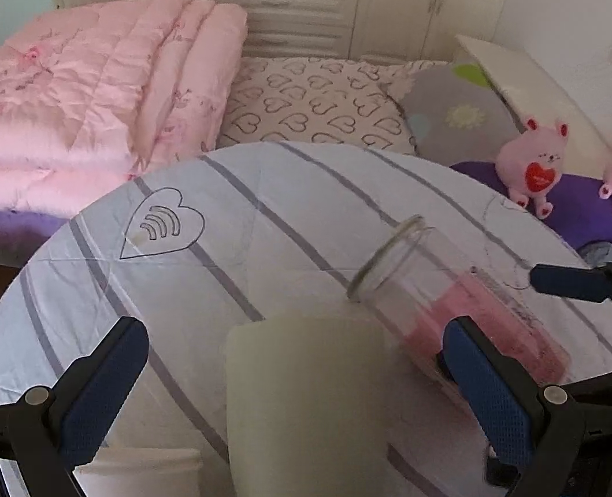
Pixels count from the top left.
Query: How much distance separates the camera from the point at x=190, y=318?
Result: It's about 21.3 cm away.
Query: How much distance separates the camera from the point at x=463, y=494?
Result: It's about 16.2 cm away.
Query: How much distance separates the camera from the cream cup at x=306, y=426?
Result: It's about 12.8 cm away.
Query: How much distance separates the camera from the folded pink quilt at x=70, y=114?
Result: It's about 58.3 cm away.
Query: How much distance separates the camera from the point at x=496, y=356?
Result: It's about 8.6 cm away.
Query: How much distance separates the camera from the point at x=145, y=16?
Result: It's about 87.1 cm away.
